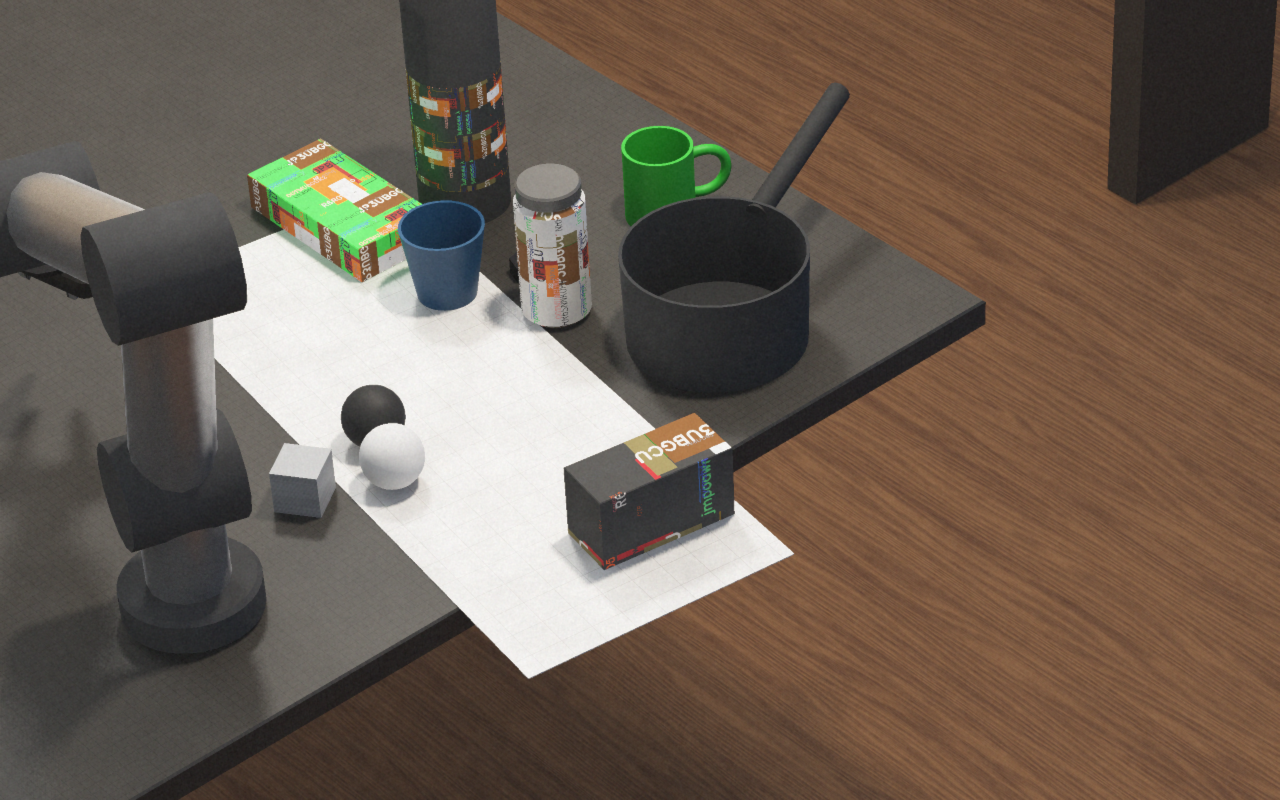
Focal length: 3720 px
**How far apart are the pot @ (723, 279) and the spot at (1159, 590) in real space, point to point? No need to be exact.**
3 feet

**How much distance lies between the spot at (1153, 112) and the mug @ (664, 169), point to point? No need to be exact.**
5 feet

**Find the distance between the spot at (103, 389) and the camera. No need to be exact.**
11 feet

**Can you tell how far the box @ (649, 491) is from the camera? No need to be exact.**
10 feet

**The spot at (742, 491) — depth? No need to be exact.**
14 feet

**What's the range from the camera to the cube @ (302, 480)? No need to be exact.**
10 feet

